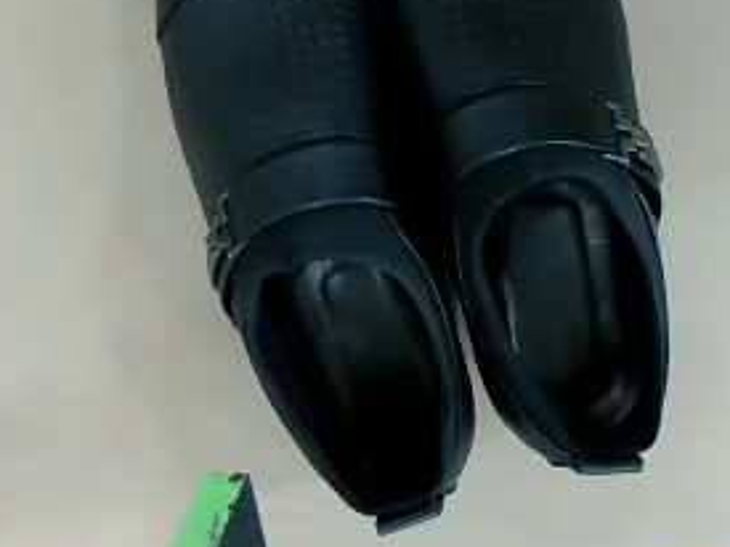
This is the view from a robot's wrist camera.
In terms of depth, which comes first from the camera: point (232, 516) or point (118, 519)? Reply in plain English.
It's point (232, 516).
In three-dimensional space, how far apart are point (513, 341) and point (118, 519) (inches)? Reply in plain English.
roughly 9.0in
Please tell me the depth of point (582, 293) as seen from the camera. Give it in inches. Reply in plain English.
About 12.4in.
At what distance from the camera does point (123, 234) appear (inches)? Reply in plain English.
It's 15.7in away.
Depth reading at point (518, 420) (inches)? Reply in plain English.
13.0in, roughly.
